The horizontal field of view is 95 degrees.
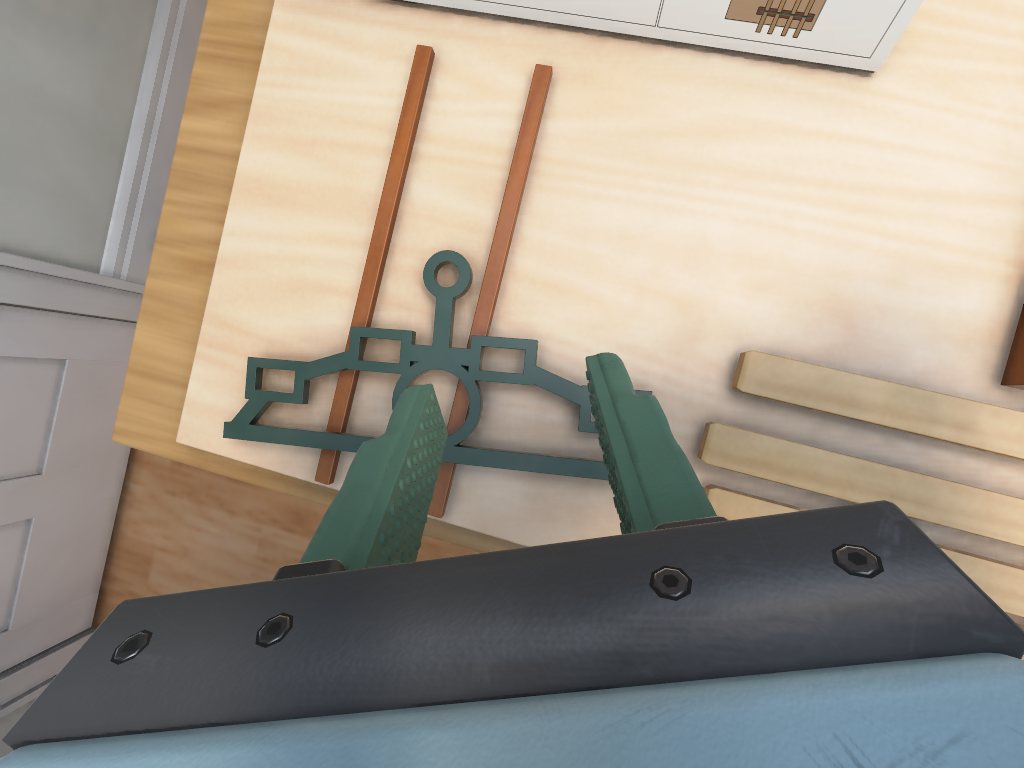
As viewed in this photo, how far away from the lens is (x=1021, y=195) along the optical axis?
29.5 cm

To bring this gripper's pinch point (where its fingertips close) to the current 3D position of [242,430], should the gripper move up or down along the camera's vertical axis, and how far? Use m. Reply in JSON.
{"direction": "down", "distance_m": 0.030}

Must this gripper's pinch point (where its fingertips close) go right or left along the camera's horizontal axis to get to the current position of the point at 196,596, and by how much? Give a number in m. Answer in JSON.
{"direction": "left", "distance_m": 0.047}

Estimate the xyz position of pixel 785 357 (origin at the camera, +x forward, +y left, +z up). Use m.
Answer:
(0.302, -0.174, 0.017)

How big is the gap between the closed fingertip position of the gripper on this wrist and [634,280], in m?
0.207

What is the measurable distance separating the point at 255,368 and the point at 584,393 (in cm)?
23.9

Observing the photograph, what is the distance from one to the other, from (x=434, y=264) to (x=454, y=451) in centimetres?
13.1

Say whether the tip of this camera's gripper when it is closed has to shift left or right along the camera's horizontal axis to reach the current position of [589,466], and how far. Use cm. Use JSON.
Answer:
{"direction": "right", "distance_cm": 5.1}

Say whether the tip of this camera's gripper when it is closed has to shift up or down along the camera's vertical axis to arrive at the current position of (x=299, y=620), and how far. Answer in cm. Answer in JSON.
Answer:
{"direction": "down", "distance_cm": 2.7}

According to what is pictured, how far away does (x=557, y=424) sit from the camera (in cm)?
33.4

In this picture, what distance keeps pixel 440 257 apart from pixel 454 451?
13.5cm

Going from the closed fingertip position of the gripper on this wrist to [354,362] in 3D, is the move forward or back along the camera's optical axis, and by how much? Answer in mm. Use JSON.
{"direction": "forward", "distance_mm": 184}

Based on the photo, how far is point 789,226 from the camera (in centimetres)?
31.3

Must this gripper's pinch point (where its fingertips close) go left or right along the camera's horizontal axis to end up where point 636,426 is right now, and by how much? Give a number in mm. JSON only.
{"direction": "right", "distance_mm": 27}

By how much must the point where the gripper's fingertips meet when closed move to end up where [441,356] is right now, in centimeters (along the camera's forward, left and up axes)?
(17.6, 4.9, 2.3)

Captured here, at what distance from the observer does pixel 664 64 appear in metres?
0.324

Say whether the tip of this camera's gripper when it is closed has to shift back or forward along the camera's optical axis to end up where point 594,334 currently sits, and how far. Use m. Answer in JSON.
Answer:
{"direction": "forward", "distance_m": 0.178}

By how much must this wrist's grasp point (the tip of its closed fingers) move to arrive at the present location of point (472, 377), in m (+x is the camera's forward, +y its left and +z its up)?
(0.173, 0.028, 0.008)

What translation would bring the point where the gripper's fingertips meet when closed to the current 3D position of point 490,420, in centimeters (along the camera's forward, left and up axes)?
(18.7, 1.6, -2.2)

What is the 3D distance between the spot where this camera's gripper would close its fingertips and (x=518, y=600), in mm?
97
